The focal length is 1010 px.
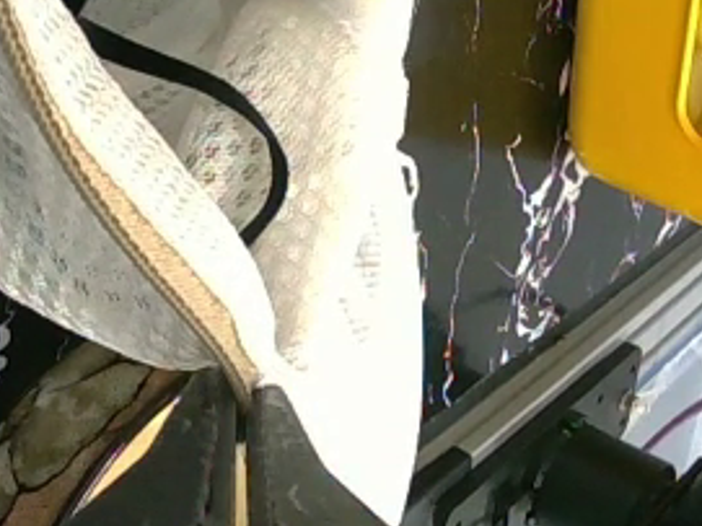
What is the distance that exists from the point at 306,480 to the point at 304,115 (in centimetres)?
8.5

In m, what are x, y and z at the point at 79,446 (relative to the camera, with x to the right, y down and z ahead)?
(-0.061, 0.041, 0.222)

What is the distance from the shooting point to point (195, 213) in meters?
0.123

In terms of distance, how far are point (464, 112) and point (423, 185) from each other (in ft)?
0.110

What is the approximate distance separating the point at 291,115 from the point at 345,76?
0.012m

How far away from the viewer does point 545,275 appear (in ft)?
1.671

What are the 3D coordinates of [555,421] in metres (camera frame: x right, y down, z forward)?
(0.109, 0.086, 0.559)

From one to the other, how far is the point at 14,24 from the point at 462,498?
1.424 feet

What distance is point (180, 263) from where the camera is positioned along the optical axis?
0.391 ft

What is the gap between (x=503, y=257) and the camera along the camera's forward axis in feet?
1.535

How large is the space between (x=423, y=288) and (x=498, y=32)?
10.7 centimetres

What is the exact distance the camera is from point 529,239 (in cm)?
48.3

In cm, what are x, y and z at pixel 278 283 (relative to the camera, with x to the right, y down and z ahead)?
(-1.2, 0.3, 16.0)

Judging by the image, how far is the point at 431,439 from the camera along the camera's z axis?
1.565ft

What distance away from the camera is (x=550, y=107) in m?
0.455

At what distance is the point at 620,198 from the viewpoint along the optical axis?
550 millimetres

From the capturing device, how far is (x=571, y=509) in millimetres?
536
